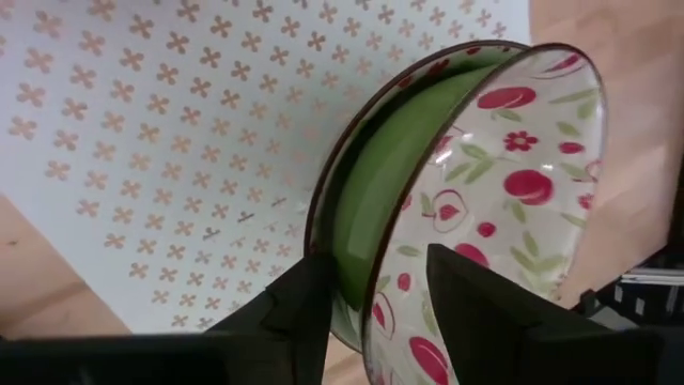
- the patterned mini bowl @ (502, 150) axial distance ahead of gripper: 43mm
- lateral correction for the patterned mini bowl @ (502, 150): Right by 54mm
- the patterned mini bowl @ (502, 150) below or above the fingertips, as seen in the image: Above
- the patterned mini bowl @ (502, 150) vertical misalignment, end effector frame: Up by 25mm
